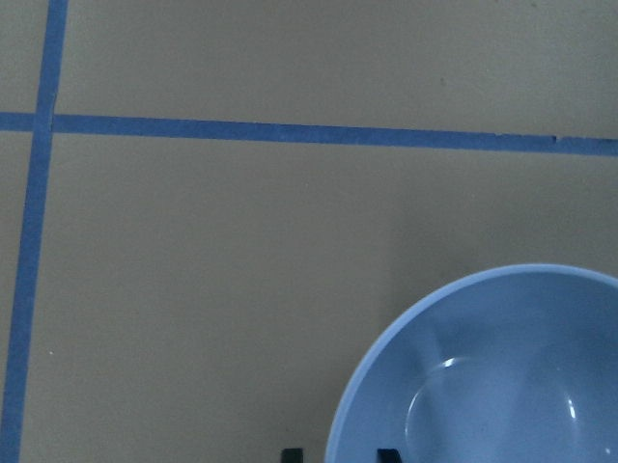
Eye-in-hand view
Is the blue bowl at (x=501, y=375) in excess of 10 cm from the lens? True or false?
True.
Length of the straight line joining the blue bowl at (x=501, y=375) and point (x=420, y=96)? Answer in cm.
About 14.1 cm.
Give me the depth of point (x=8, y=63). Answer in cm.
About 22.4 cm.
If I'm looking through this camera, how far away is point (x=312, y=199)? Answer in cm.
About 22.2 cm.
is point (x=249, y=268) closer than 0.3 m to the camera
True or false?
True.
